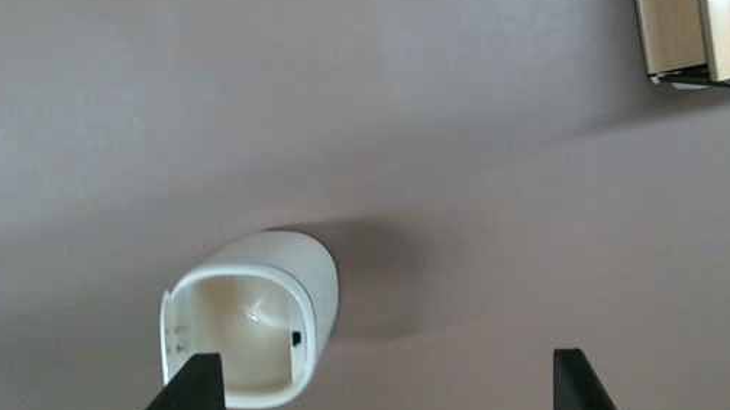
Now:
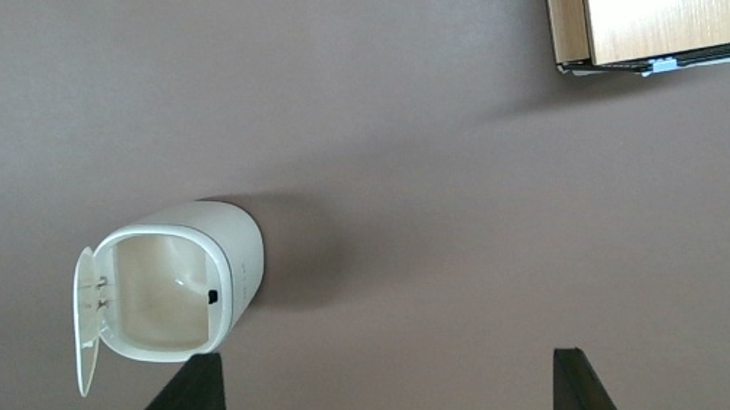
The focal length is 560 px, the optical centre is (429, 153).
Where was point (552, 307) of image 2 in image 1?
[645, 334]
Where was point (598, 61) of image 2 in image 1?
[721, 76]
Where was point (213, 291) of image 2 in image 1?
[297, 333]
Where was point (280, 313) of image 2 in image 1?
[355, 345]
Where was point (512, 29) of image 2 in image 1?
[598, 39]
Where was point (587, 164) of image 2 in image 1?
[682, 180]
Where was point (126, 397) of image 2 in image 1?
out of view
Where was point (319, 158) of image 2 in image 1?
[393, 182]
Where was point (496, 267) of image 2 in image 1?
[584, 292]
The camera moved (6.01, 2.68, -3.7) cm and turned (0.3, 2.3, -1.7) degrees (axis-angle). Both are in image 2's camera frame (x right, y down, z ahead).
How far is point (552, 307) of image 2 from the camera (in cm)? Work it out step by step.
Same point in image 1: (645, 334)
Lens distortion: small
Without the rotation = (645, 334) rotated by (-0.3, -2.3, 1.7) degrees = (615, 341)
Shift in x = 615 - 552 = 63 px
Pixels from centre = 615 - 429 = 186 px
Depth = (focal length × move right - pixels from centre × move ahead) / shift = (560 × 6.01 - 186 × (-3.7)) / 63 = (3365.6 - (-688.2)) / 63 = 4053.8 / 63 = 64.3 cm
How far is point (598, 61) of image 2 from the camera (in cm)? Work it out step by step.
Same point in image 1: (721, 76)
Lens distortion: small
Without the rotation = (721, 76) rotated by (-0.3, -2.3, 1.7) degrees = (695, 89)
Shift in x = 695 - 598 = 97 px
Pixels from centre = 695 - 429 = 266 px
Depth = (focal length × move right - pixels from centre × move ahead) / shift = (560 × 6.01 - 266 × (-3.7)) / 97 = (3365.6 - (-984.2)) / 97 = 4349.8 / 97 = 44.8 cm
